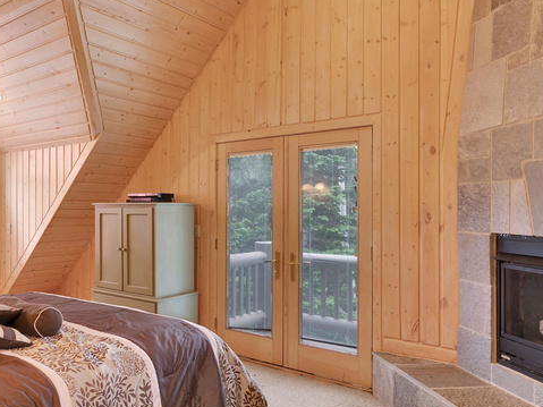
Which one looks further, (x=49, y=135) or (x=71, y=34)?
(x=49, y=135)

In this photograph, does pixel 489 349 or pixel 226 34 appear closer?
pixel 489 349

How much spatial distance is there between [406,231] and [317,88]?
123 cm

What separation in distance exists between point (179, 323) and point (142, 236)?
1769 millimetres

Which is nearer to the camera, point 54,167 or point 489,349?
point 489,349

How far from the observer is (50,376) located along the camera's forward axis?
1.74m

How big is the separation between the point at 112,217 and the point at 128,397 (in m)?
2.61

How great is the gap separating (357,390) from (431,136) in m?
1.81

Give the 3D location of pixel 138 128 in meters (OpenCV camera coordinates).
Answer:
(-1.24, -0.69, 4.50)

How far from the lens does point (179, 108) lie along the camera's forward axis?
4.64 m

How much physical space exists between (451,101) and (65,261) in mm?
4105

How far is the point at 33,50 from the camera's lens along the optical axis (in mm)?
3678

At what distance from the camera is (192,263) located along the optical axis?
4458 mm

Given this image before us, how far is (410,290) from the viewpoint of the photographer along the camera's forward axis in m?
3.54

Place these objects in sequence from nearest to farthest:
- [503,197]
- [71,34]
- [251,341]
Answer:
1. [503,197]
2. [71,34]
3. [251,341]

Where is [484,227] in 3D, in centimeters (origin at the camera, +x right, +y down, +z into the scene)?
(116, 13, 307)

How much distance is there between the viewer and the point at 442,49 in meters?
3.41

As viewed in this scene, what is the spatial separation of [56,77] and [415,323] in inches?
127

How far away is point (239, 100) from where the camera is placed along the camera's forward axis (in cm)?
429

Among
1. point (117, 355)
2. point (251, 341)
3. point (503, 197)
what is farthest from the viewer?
point (251, 341)

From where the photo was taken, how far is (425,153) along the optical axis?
11.4 ft

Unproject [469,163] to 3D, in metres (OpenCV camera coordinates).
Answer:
(1.12, -0.23, 3.17)

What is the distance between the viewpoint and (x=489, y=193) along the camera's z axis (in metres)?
3.03
